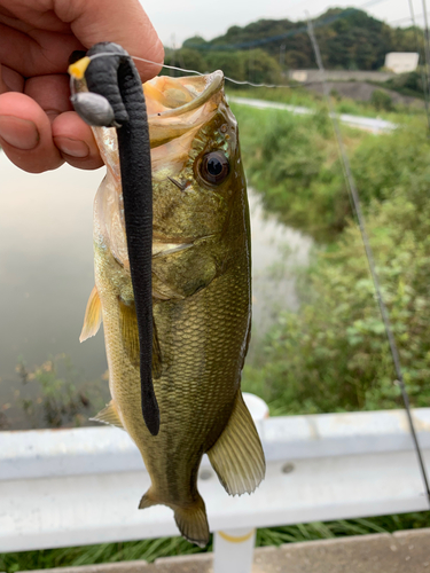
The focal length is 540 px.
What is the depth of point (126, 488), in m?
0.298
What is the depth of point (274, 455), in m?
0.304
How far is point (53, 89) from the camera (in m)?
0.225
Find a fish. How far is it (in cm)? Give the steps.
Position in the image: (184, 298)
Opposite edges: (177, 78), (187, 539)
Apparent size = sqrt((187 - 177)**2 + (539 - 78)**2) = 461 px
Physical size ~ 17.7 cm
Distance = focal length * physical size / apparent size = 540 * 17.7 / 461 = 20.7 cm
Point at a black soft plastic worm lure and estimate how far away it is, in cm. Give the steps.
Position in the image: (138, 187)
Opposite edges: (110, 42), (155, 434)
Apparent size = sqrt((155 - 110)**2 + (434 - 42)**2) = 395 px
Physical size ~ 11.2 cm
Distance = focal length * physical size / apparent size = 540 * 11.2 / 395 = 15.3 cm
